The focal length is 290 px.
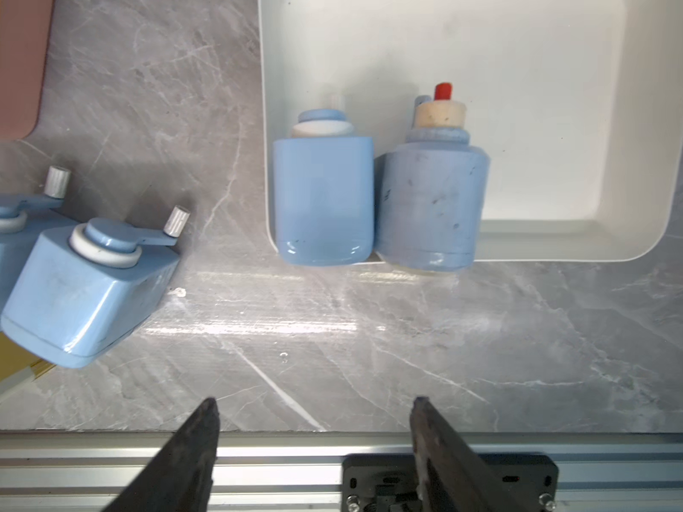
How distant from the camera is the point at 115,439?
248 millimetres

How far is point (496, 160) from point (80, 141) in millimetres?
320

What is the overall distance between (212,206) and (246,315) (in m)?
0.088

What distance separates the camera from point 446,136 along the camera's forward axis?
0.489 ft

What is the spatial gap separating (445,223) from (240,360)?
0.647 ft

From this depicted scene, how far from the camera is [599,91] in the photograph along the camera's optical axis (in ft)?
0.764

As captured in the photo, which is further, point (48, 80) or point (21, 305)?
point (48, 80)

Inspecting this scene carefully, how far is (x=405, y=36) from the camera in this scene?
21.0 cm

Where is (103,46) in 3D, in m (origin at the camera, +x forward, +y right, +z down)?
(0.190, -0.173, -0.142)

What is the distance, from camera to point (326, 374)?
256mm

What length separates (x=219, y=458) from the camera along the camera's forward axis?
0.262 meters

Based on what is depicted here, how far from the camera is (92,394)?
23.6cm

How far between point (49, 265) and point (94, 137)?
0.111 meters

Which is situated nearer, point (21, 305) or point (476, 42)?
point (21, 305)

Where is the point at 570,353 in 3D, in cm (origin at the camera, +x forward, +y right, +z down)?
(27.6, 20.1, 8.0)

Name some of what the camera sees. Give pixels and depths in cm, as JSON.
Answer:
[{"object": "white tray", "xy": [535, 110], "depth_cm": 23.0}, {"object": "metal rail", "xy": [270, 452], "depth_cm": 26.6}]

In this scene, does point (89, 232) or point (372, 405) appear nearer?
point (89, 232)

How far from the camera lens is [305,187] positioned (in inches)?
5.69
